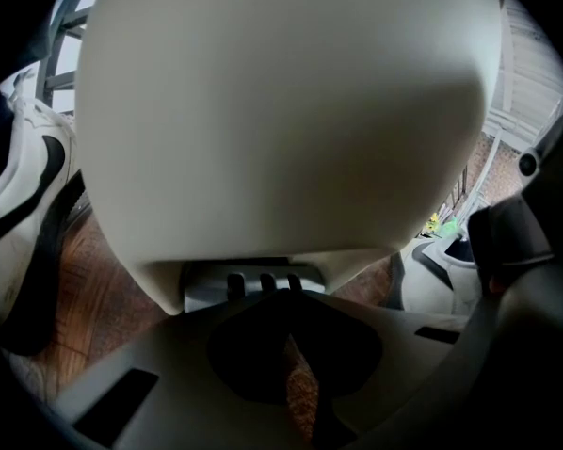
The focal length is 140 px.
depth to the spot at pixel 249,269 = 4 inches
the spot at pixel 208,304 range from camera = 4 inches
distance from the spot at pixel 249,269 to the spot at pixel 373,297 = 9 inches
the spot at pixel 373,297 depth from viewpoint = 8 inches
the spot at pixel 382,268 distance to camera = 10 inches
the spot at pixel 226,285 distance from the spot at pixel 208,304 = 1 inch
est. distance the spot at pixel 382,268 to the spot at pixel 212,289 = 13 inches
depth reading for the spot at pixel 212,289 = 4 inches
